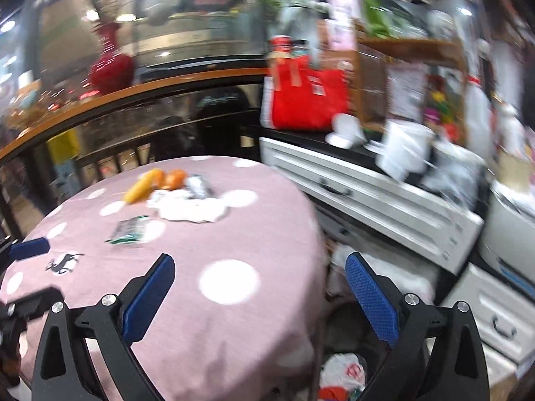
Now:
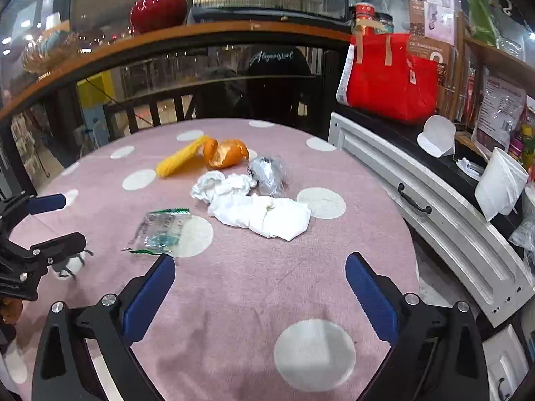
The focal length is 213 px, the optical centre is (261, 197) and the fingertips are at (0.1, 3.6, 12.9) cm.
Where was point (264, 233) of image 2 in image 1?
[197, 221]
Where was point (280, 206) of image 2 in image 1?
[204, 203]
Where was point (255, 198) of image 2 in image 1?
[189, 200]
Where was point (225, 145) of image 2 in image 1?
[171, 174]
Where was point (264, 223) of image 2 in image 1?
[195, 215]
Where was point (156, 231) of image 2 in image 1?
[127, 231]
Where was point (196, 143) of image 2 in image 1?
[149, 175]
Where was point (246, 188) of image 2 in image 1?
[184, 197]
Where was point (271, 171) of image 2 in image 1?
[199, 182]
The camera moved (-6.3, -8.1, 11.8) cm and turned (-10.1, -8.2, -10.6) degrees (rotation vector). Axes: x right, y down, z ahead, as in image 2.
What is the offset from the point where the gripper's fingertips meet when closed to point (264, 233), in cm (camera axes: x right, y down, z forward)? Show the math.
Same point in image 1: (197, 221)
Lens distortion: small
Corrected for the turn = (197, 221) rotated by (10.1, 8.2, 10.6) degrees = (229, 174)
Shift in y = 174 - 233 = -59 px
Pixels from centre = 174 - 197 = -23 px
Depth = (focal length * move down - pixels from centre * move ahead) / shift = (213 * (-8.1) - (-23) * 11.8) / (-59) = (-1725.3 - (-271.4)) / (-59) = -1453.9 / (-59) = 24.6 cm
Right of the camera = (x - centre x) * depth / focal length = (264 - 261) * 24.6 / 213 = 0.3 cm
Down from the camera = (y - centre y) * depth / focal length = (233 - 197) * 24.6 / 213 = 4.2 cm
Offset = (right, down, depth) - fingertips = (0.3, 4.2, 24.6) - (0.1, 3.6, 12.9) = (0.2, 0.6, 11.7) cm
Between the fingers? no
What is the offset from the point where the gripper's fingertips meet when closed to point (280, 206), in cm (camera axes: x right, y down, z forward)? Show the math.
Same point in image 1: (204, 203)
Lens distortion: small
Corrected for the turn = (204, 203) rotated by (10.1, 8.2, 10.6) degrees = (238, 158)
Shift in y = 158 - 206 = -48 px
Pixels from centre = 158 - 197 = -39 px
Depth = (focal length * move down - pixels from centre * move ahead) / shift = (213 * (-8.1) - (-39) * 11.8) / (-48) = (-1725.3 - (-460.2)) / (-48) = -1265.1 / (-48) = 26.4 cm
Right of the camera = (x - centre x) * depth / focal length = (280 - 261) * 26.4 / 213 = 2.4 cm
Down from the camera = (y - centre y) * depth / focal length = (206 - 197) * 26.4 / 213 = 1.1 cm
Offset = (right, down, depth) - fingertips = (2.4, 1.1, 26.4) - (0.1, 3.6, 12.9) = (2.3, -2.5, 13.5) cm
Between the fingers? no
